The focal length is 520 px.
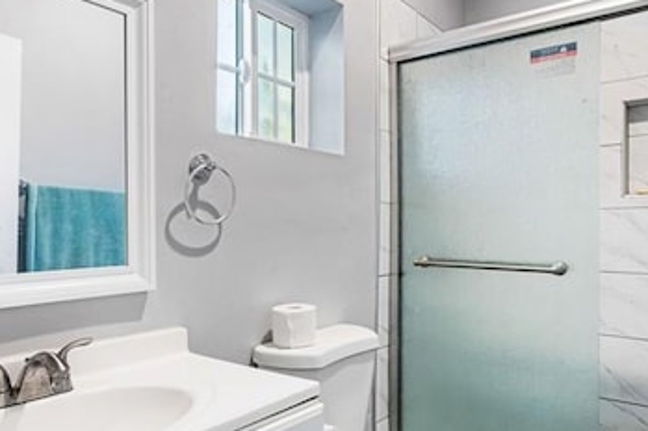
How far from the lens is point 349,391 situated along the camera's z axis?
161 cm

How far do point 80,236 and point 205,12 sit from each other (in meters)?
0.69

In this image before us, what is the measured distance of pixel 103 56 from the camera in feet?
4.07

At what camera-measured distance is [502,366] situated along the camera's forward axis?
184 centimetres

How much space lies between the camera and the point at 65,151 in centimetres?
117

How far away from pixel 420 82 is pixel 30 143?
4.75 feet

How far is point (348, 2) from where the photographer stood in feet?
6.42

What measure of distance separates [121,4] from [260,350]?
959 mm

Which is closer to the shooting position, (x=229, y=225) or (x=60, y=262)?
(x=60, y=262)

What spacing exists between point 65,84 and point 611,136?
2.17 m

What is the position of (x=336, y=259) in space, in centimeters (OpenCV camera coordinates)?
(5, 16, 187)

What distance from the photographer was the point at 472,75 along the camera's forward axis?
1950 millimetres

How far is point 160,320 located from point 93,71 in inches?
23.8

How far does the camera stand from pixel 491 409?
187 cm

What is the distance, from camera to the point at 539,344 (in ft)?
5.73

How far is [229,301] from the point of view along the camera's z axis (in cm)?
148

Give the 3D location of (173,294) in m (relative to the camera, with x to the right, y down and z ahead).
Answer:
(-0.38, 0.20, 1.34)

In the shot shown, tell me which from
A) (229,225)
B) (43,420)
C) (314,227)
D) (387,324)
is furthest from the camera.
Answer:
(387,324)

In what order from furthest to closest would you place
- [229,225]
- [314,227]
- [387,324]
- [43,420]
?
[387,324] → [314,227] → [229,225] → [43,420]

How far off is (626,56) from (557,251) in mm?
1157

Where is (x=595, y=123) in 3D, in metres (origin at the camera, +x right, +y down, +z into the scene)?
(0.85, -0.28, 1.63)

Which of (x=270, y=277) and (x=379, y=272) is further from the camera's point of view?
(x=379, y=272)

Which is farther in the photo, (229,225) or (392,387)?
(392,387)
